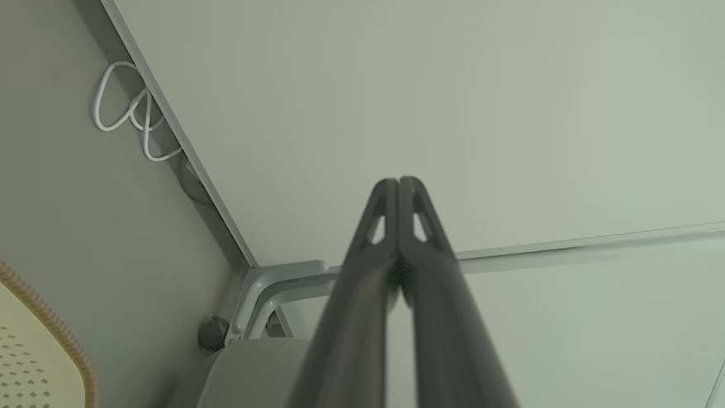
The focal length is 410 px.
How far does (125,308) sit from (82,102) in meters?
0.336

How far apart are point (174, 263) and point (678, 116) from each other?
970 millimetres

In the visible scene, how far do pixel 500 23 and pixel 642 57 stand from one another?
24.5 cm

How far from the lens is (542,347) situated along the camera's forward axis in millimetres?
1072

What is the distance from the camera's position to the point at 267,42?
25.35 inches

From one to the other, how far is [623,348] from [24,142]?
1.327 metres

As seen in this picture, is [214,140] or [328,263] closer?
[214,140]

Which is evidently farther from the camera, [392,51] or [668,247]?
[668,247]

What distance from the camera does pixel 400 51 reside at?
62.8cm

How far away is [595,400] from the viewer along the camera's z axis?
120.1cm

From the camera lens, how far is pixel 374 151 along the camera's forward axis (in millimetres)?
755

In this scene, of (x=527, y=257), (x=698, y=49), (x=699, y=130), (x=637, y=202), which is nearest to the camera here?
(x=698, y=49)

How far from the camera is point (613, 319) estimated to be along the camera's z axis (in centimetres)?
97.7

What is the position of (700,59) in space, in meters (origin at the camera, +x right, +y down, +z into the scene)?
(0.556, -0.236, 0.575)

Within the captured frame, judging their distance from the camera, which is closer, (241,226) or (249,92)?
(249,92)

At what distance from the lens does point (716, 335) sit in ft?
3.189

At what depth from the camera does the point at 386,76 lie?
0.658 meters

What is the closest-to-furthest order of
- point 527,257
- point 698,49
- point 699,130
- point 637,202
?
point 698,49 < point 699,130 < point 637,202 < point 527,257

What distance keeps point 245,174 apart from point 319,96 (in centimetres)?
23.3

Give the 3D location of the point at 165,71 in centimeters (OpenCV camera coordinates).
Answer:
(-32.9, -22.3, 69.4)

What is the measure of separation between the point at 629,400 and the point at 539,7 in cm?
122.1

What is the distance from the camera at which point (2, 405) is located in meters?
0.427

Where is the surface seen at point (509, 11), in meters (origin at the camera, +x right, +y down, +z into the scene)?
(0.224, -0.294, 0.570)
